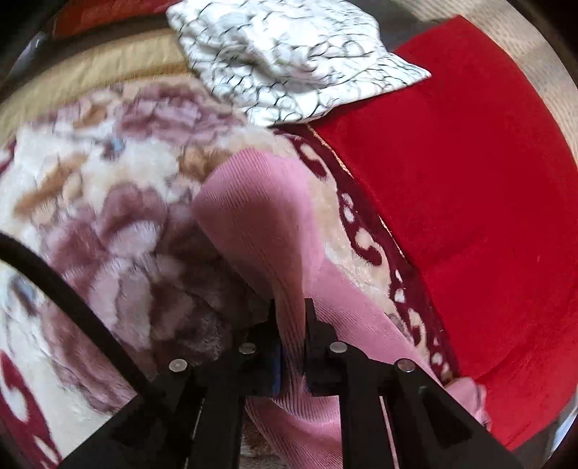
Quick one: depth of the white crackle-pattern pillow near column 289, row 61 in inches? Return JSON.
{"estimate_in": 6.1}
What's the distance from my viewpoint to the blanket near column 108, row 217 in inches? Return JSON.
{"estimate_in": 4.0}
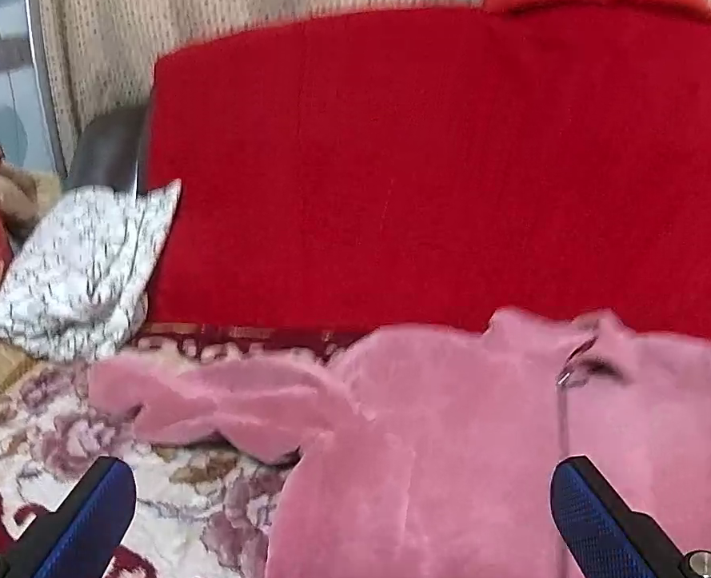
Quick one: depth of the spot at column 100, row 51 in inches? Return JSON.
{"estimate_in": 39.4}
What's the distance from my viewpoint to the white cloth near column 86, row 265 in inches? Return JSON.
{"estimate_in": 26.3}
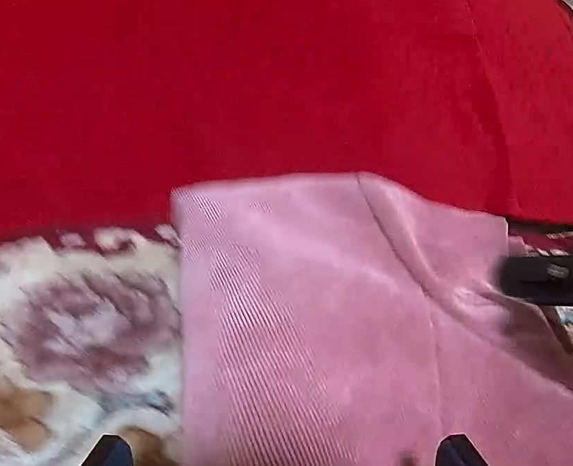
Quick one: depth of the red plush blanket near column 213, row 74 in inches? Return JSON.
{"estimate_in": 20.7}
What's the distance from my viewpoint to the spot at column 276, row 295 in inches? Return JSON.
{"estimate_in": 7.3}
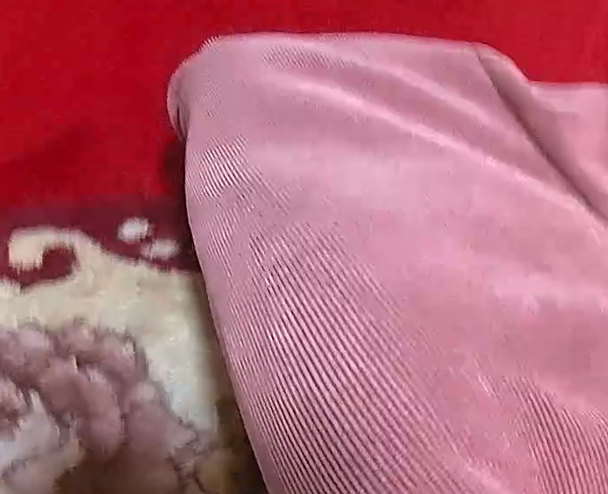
Quick one: depth of the pink corduroy garment near column 438, row 318 in inches? Return JSON.
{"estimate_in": 5.1}
What's the distance from my viewpoint to the spot at column 190, row 239 in inches? Return JSON.
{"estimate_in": 11.2}
